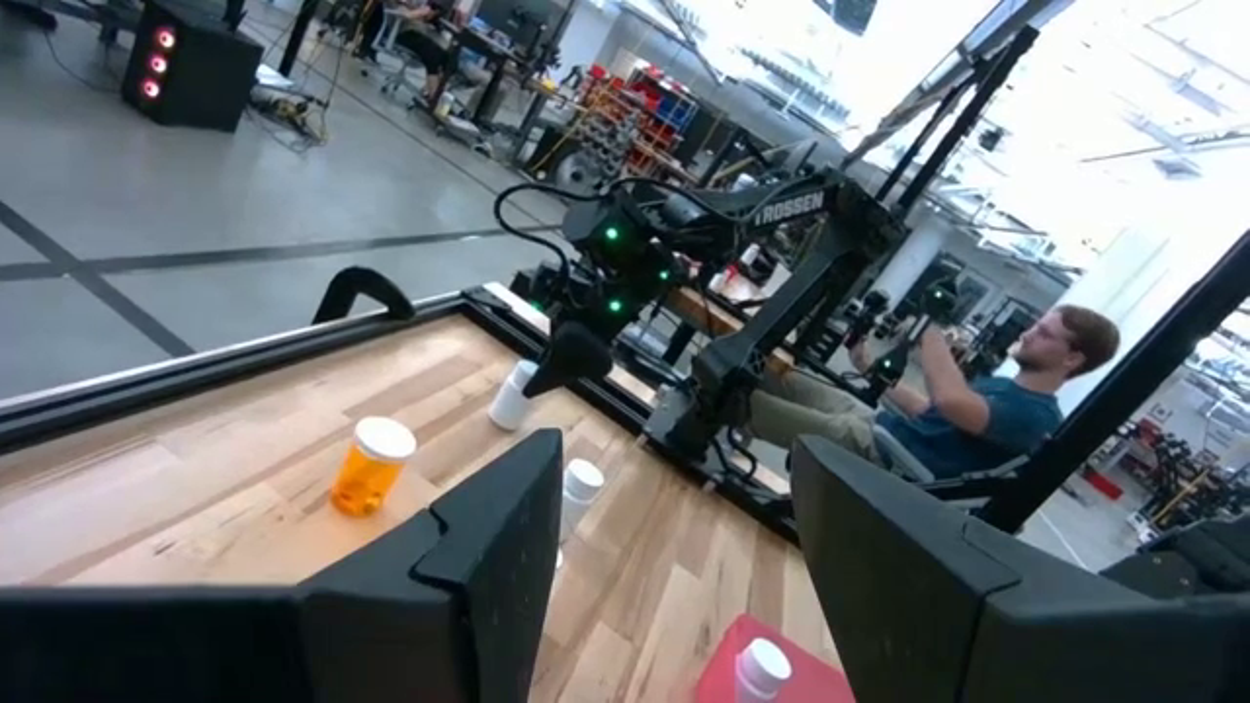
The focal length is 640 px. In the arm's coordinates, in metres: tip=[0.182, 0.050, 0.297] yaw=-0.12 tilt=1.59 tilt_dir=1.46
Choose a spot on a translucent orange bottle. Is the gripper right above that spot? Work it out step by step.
Translucent orange bottle: pixel (383, 446)
Going straight down, the gripper lands: below the picture
Error right in the picture ≈ -0.086 m
Error up in the picture ≈ 0.317 m
Picture right, in the arm's axes = (cos(yaw), sin(yaw)) = (cos(-0.12), sin(-0.12)) = (0.993, -0.120)
Picture up, in the arm's axes = (-sin(yaw), cos(yaw)) = (0.120, 0.993)
Move = error right × picture right + error up × picture up = -0.086 × (0.993, -0.120) + 0.317 × (0.120, 0.993) = (-0.047, 0.325) m
Target = tip + move = (0.182, 0.050) + (-0.047, 0.325) = (0.135, 0.375) m
Length of the move = √((-0.047)² + 0.325²) = 0.328 m
Lined up (within 0.02 m)? 0.328 ≥ 0.02, so no
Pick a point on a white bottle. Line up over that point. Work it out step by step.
White bottle: pixel (762, 664)
Going straight down, the gripper lands: below the picture
Error right in the picture ≈ 0.237 m
Error up in the picture ≈ 0.277 m
Picture right, in the arm's axes = (cos(yaw), sin(yaw)) = (cos(-0.12), sin(-0.12)) = (0.993, -0.120)
Picture up, in the arm's axes = (-sin(yaw), cos(yaw)) = (0.120, 0.993)
Move = error right × picture right + error up × picture up = 0.237 × (0.993, -0.120) + 0.277 × (0.120, 0.993) = (0.269, 0.247) m
Target = tip + move = (0.182, 0.050) + (0.269, 0.247) = (0.451, 0.297) m
Length of the move = √(0.269² + 0.247²) = 0.365 m
Already lined up (within 0.02 m)? 0.365 ≥ 0.02, so no
